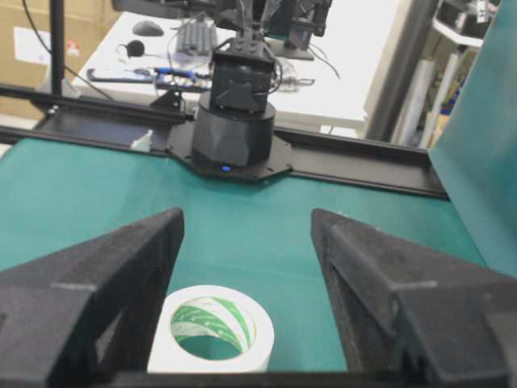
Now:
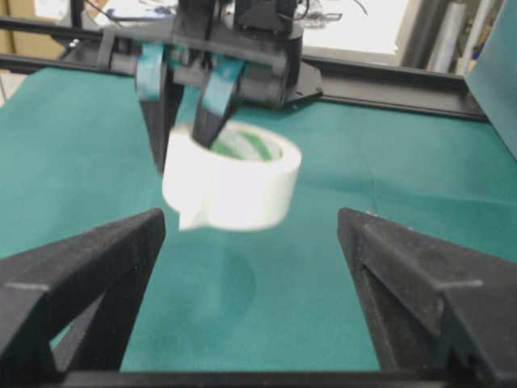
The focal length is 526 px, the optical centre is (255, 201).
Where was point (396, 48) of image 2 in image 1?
[365, 113]
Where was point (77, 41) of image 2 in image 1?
[56, 107]
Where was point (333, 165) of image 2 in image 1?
[300, 246]
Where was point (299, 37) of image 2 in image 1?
[272, 117]
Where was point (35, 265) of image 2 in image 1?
on the gripper
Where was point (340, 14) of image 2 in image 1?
[313, 79]
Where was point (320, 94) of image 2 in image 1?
[290, 170]
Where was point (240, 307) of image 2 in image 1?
out of view
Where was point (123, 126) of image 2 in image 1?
[98, 203]
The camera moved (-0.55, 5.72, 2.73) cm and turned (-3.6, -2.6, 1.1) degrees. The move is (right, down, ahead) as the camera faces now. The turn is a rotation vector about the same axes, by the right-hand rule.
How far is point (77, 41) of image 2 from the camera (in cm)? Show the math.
Match in image 1: (56, 107)
Lens distortion: small
Without the rotation = (56, 107) rotated by (3.6, 2.6, -1.1) degrees = (78, 78)
Shift in y = 78 − 41 = 37 px
Pixels from centre = 78 − 201 = -123 px
Depth = (focal length × move down − pixels from centre × move ahead) ÷ shift = (526 × 5.72 − (-123) × 2.73) ÷ 37 = (3008.72 − (-335.79)) ÷ 37 = 3344.51 ÷ 37 = 90.4 cm
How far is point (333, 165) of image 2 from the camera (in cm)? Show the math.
Match in image 1: (300, 246)
Lens distortion: small
Without the rotation = (300, 246) rotated by (3.6, 2.6, -1.1) degrees = (325, 212)
Shift in y = 212 − 165 = 47 px
Pixels from centre = 212 − 201 = 11 px
Depth = (focal length × move down − pixels from centre × move ahead) ÷ shift = (526 × 5.72 − 11 × 2.73) ÷ 47 = (3008.72 − 30.03) ÷ 47 = 2978.69 ÷ 47 = 63.4 cm
